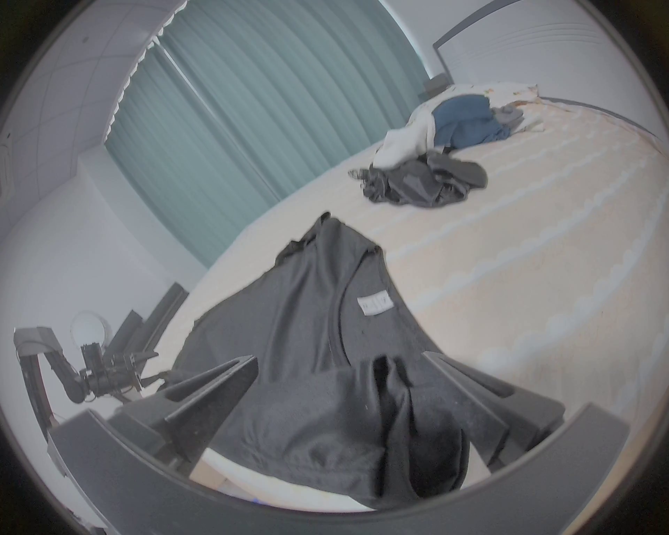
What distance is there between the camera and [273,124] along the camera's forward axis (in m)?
1.230

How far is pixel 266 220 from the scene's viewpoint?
3.582 ft

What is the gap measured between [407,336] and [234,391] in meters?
0.129

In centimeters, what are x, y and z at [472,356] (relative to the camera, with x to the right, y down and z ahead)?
(9.6, 6.2, 9.9)

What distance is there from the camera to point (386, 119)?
118.7cm

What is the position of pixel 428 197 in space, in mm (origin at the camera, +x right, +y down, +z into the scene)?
(135, -100, 232)

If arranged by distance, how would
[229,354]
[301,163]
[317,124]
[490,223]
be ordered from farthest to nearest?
1. [301,163]
2. [317,124]
3. [229,354]
4. [490,223]

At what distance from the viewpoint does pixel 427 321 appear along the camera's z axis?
139 mm

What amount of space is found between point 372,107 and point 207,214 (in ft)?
6.610

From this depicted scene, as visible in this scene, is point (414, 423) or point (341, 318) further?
point (341, 318)

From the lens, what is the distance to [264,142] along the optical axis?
4.377 ft

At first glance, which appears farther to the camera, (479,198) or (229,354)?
(229,354)

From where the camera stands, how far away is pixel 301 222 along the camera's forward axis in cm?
55.3

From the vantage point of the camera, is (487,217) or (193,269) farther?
(193,269)

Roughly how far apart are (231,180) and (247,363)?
200.1 cm

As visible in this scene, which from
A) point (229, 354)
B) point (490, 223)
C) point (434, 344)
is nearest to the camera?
point (434, 344)

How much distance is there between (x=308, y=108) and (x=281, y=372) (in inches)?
67.04

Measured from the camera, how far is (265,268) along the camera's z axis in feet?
1.463

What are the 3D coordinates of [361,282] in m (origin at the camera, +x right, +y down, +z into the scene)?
(0.033, 0.018, 0.215)

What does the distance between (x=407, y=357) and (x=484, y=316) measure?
68 mm

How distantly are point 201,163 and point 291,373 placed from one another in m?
2.154

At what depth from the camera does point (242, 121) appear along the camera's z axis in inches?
47.20

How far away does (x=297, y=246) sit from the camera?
37.0 cm
